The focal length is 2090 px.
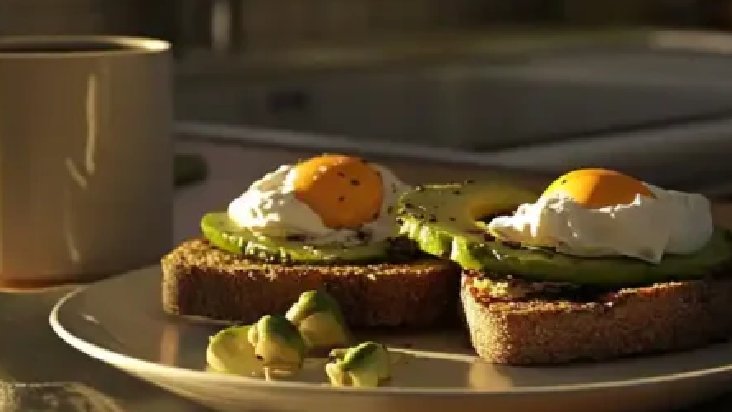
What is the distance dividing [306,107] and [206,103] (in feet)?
0.46

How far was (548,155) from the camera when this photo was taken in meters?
1.53

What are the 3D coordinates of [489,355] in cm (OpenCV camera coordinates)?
(4, 5, 76)

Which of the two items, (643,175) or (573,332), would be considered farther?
(643,175)

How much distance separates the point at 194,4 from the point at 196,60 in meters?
0.09

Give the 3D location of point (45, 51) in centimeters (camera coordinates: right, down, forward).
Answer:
(-15, -7, 101)

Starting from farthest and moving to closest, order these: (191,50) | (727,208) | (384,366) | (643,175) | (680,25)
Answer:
(680,25) > (191,50) > (643,175) > (727,208) > (384,366)

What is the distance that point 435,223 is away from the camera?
2.73 feet

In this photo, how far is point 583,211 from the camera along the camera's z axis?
2.56 ft

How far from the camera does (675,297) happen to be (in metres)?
0.74

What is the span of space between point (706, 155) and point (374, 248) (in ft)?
2.55

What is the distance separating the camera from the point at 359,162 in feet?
2.87

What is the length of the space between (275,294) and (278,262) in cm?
2

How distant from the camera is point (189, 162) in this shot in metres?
1.28

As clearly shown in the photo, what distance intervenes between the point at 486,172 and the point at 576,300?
569 mm

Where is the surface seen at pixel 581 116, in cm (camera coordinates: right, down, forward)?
(23, -9, 220)

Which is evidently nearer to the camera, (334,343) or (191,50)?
(334,343)

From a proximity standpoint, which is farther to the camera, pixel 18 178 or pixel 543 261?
pixel 18 178

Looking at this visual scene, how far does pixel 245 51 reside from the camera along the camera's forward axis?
222 cm

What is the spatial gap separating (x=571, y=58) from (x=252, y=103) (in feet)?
1.53

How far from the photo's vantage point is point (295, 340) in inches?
29.3

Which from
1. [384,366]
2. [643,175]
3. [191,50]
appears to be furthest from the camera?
[191,50]

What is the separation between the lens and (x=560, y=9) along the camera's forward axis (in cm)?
270
